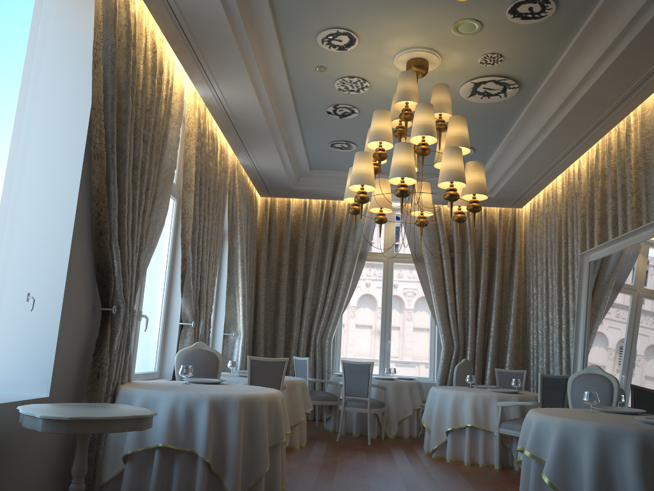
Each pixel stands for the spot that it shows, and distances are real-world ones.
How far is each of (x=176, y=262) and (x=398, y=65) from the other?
357 centimetres

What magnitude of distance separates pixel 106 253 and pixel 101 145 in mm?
860

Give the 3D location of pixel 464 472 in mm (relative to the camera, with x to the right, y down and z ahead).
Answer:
(1506, 2477, 6196)

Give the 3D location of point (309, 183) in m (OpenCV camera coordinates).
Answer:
(-0.31, -1.11, 10.11)

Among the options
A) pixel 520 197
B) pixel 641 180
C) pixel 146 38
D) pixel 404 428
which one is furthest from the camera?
pixel 520 197

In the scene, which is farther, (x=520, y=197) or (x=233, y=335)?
(x=520, y=197)

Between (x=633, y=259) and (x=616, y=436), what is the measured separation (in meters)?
2.74

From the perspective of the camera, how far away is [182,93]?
6.35 metres

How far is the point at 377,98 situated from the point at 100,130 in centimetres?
365

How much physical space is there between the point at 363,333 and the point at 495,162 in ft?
30.4

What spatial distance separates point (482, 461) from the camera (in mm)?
6603

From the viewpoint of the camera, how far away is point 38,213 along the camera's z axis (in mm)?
4330

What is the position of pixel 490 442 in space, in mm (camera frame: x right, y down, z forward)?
(1937, 2322, 6697)

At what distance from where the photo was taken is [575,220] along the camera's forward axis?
8.20 m

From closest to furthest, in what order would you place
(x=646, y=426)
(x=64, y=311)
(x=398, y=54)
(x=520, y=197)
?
(x=646, y=426), (x=64, y=311), (x=398, y=54), (x=520, y=197)

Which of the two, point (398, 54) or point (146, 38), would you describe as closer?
point (146, 38)

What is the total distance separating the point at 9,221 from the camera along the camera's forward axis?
4.33 metres

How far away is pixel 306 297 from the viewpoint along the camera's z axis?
34.2 ft

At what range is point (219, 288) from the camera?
946cm

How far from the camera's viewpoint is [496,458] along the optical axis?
6.54m

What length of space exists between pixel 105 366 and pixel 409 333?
13367mm

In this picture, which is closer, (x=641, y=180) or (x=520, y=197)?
(x=641, y=180)

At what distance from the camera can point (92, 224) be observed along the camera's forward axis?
4567 millimetres
